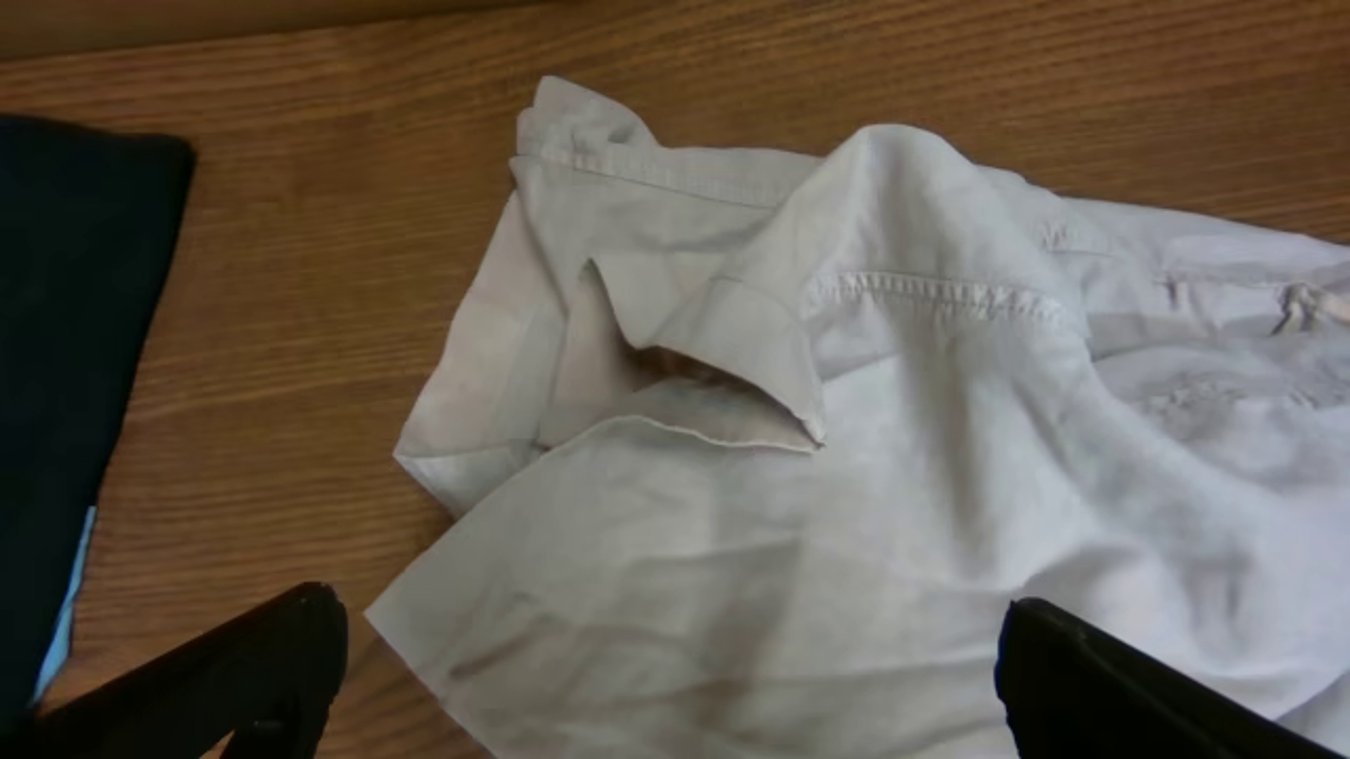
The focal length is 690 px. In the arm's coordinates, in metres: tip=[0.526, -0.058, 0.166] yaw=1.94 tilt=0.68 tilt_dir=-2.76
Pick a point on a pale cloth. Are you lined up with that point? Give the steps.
Pale cloth: at (644, 488)
Where the gripper would land if lowered straight down: (675, 569)
Offset right in the image ≈ -0.011 m
Offset up in the image ≈ 0.029 m
Image right, in the arm's axes = (cos(yaw), sin(yaw)) = (cos(1.94), sin(1.94)) = (-0.361, 0.933)
Image up, in the arm's axes = (-sin(yaw), cos(yaw)) = (-0.933, -0.361)
Move = offset right × image right + offset up × image up = -0.011 × (-0.361, 0.933) + 0.029 × (-0.933, -0.361) = (-0.023, -0.021) m
Target = tip + move = (0.526, -0.058) + (-0.023, -0.021) = (0.503, -0.079) m
Distance to move = √((-0.023)² + (-0.021)²) = 0.031 m
Lined up (within 0.02 m)? 0.031 ≥ 0.02, so no
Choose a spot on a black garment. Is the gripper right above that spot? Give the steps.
Black garment: at (91, 182)
Where the gripper would land if lowered straight down: (675, 569)
Offset right in the image ≈ -0.246 m
Offset up in the image ≈ 0.152 m
Image right, in the arm's axes = (cos(yaw), sin(yaw)) = (cos(1.94), sin(1.94)) = (-0.361, 0.933)
Image up, in the arm's axes = (-sin(yaw), cos(yaw)) = (-0.933, -0.361)
Move = offset right × image right + offset up × image up = -0.246 × (-0.361, 0.933) + 0.152 × (-0.933, -0.361) = (-0.053, -0.284) m
Target = tip + move = (0.526, -0.058) + (-0.053, -0.284) = (0.473, -0.342) m
Distance to move = √((-0.053)² + (-0.284)²) = 0.289 m
Lined up (within 0.02 m)? 0.289 ≥ 0.02, so no
